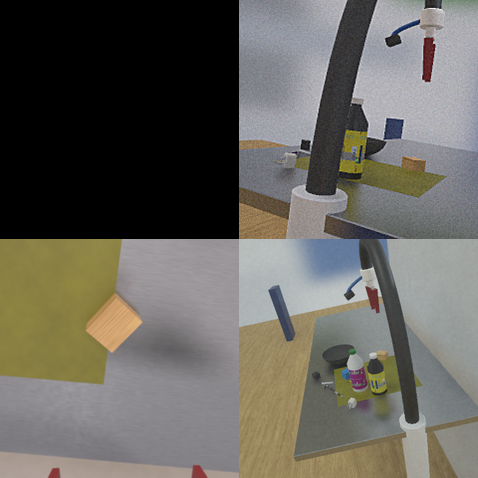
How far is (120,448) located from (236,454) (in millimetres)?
209

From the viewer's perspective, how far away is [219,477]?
1.888ft

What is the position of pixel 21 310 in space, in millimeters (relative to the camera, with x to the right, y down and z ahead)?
(-130, -63, 361)

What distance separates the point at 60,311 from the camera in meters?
0.365

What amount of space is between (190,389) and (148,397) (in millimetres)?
67

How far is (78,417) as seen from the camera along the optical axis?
43.6 cm

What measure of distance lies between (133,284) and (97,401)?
186 millimetres

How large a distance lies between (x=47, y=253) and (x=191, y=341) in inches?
8.90

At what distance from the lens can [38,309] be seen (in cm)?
36.2

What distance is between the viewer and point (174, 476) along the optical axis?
557mm

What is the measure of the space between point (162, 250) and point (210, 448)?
34.0 centimetres

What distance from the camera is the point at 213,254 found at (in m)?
0.347

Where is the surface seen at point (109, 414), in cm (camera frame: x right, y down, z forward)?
(-1.6, 9.0, 43.8)

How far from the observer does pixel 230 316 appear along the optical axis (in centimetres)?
38.2

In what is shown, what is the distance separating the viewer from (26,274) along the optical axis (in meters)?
0.343

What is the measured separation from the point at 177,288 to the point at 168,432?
0.238m

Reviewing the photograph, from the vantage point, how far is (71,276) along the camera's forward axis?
347 mm

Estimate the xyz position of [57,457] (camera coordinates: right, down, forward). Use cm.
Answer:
(-12.4, 19.9, 54.8)
